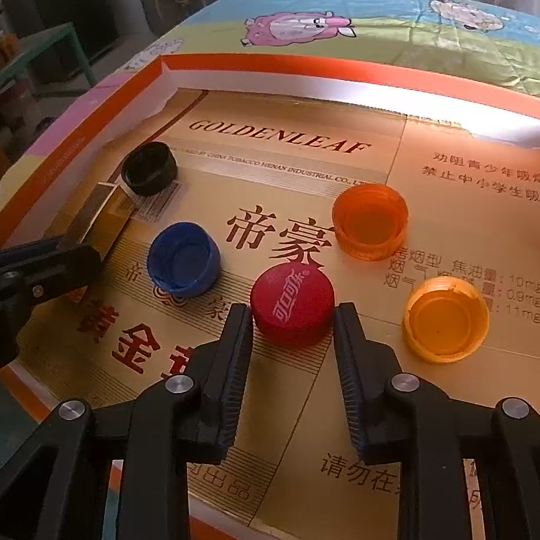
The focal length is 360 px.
Pushing the red cap located at [290, 299] over toward the blue cap located at [183, 262]: right or left, camera view?
A: left B: right
Answer:
A: left
Putting the red cap located at [290, 299] and the blue cap located at [183, 262] in a lunchbox without changing their sideways order in the image, on which side does the red cap located at [290, 299] end up: right or left?
A: left B: right
Answer:
B: right
